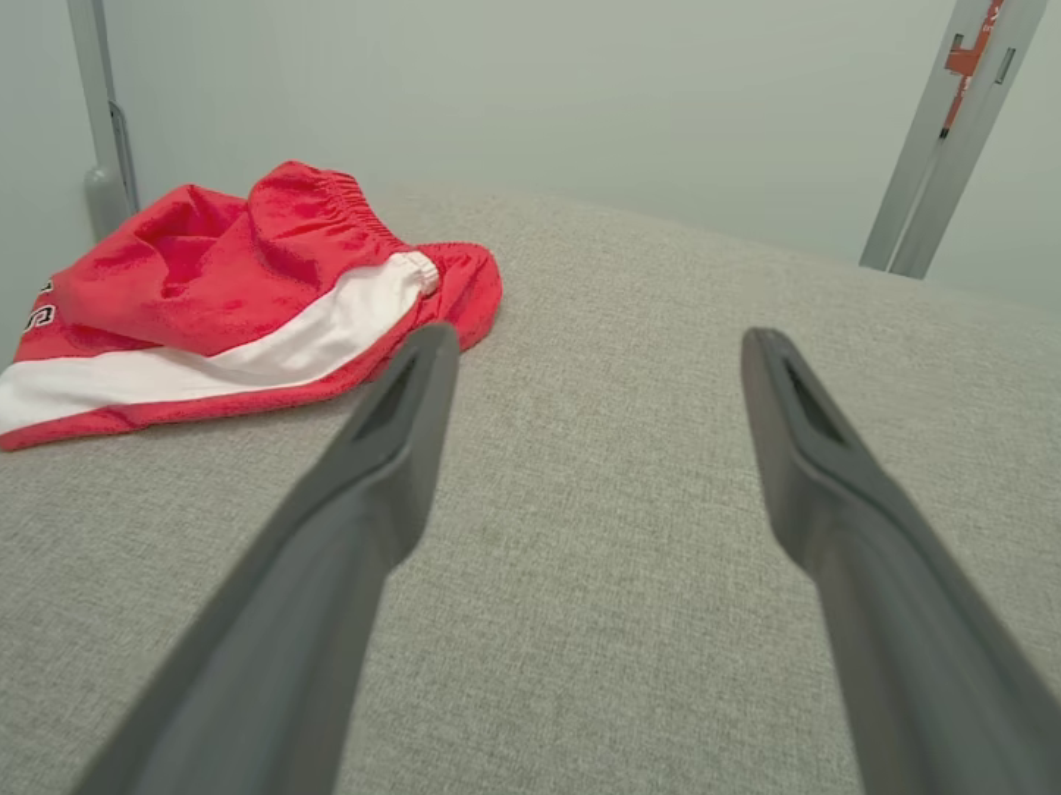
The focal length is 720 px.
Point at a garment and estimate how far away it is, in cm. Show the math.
Pixel: (241, 307)
Edge pixels: (20, 344), (471, 244)
Size in pixels = √((471 − 20)² + (344 − 244)²) = 462 px
True size ≈ 21.6 cm
Distance from the camera = focal length × true size / size in pixels = 720 × 21.6 / 462 = 33.7 cm
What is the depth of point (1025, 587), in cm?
26.4
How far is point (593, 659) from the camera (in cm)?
22.6
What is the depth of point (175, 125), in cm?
95.5
